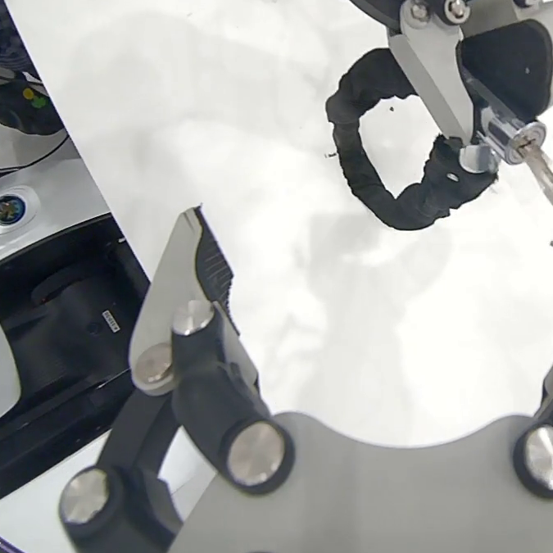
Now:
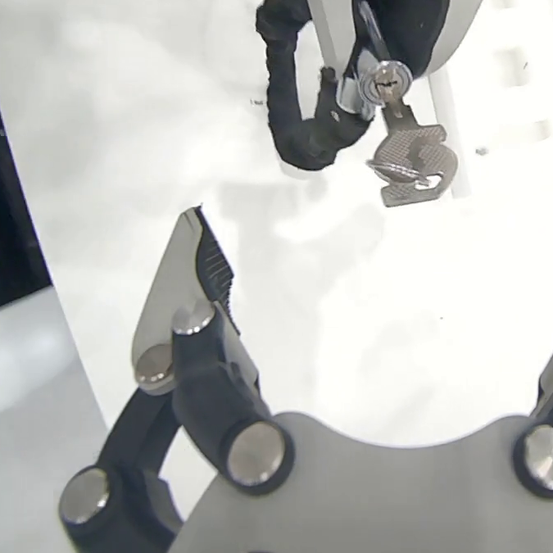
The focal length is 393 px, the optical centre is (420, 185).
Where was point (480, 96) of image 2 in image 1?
hidden
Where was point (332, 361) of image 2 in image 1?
[467, 387]
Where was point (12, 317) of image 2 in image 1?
hidden
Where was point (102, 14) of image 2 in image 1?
[182, 116]
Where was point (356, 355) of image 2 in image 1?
[489, 376]
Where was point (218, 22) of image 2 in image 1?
[279, 92]
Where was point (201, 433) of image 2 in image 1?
on the gripper
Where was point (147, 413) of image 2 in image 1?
on the gripper
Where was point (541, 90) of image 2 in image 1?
out of view
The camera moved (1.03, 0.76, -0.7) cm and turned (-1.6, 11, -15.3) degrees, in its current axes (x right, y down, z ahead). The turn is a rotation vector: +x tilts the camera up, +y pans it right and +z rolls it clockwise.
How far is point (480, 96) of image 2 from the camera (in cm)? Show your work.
Same point in image 1: hidden, so can't triangulate
Depth by eye ≈ 45.7 cm
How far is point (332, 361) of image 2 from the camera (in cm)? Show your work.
Same point in image 1: (467, 387)
Lens distortion: small
Corrected for the turn = (467, 387) rotated by (1.6, -11, 15.3) degrees = (339, 370)
Parallax in y = 370 - 361 = 9 px, too small to triangulate
Depth by eye ≈ 41.3 cm
